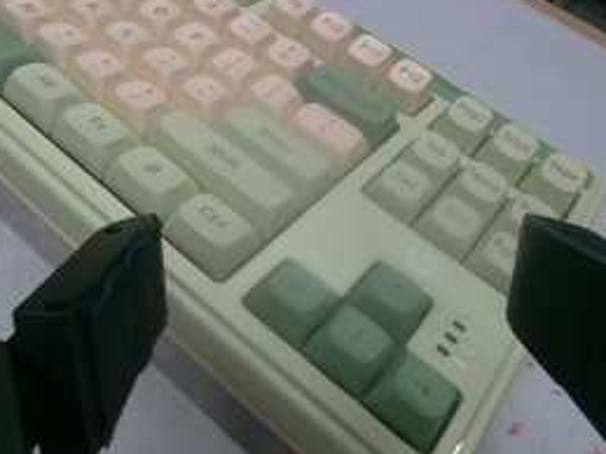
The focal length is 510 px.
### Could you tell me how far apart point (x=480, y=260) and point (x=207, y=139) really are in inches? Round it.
4 in

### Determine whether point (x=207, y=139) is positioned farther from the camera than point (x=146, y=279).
yep

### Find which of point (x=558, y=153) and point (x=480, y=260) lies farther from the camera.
point (x=558, y=153)

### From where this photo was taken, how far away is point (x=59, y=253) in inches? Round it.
6 in

